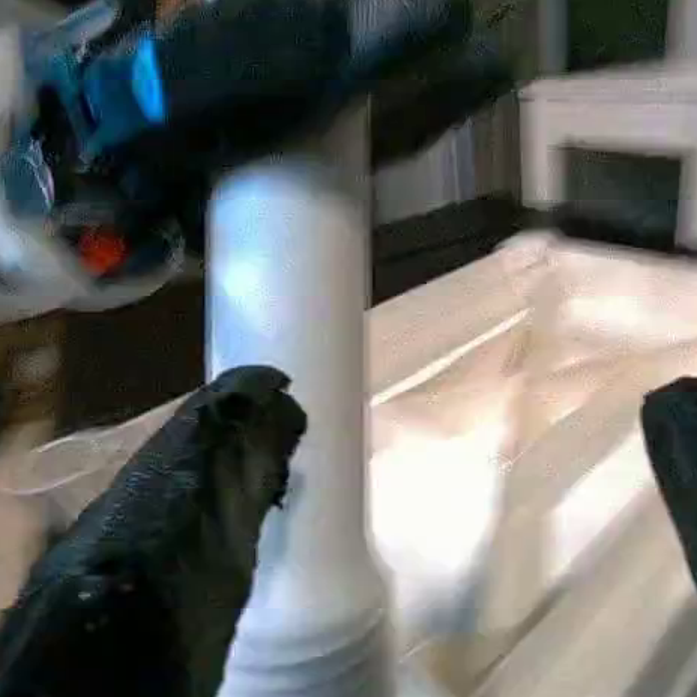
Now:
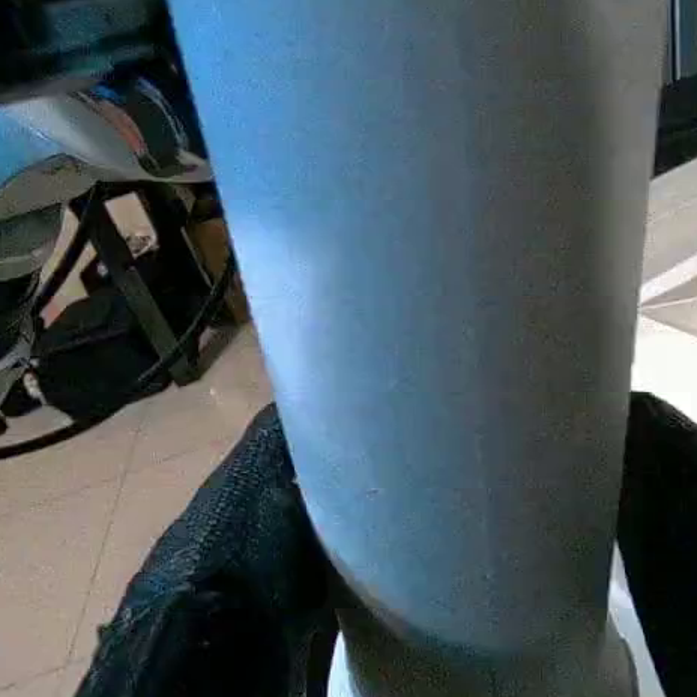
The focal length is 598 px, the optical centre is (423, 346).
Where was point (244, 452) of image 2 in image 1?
on the gripper
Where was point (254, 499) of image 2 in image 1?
on the gripper
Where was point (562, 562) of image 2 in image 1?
on the gripper
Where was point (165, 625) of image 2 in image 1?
on the gripper
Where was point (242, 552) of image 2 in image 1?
on the gripper
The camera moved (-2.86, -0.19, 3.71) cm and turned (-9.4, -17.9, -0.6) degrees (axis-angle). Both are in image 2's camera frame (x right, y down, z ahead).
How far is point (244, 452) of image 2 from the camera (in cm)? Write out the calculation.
In image 1: it moves with the camera, so can't triangulate
Depth by eye ≈ 8.0 cm
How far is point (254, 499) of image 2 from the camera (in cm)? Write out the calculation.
In image 1: it moves with the camera, so can't triangulate
Depth by eye ≈ 7.2 cm
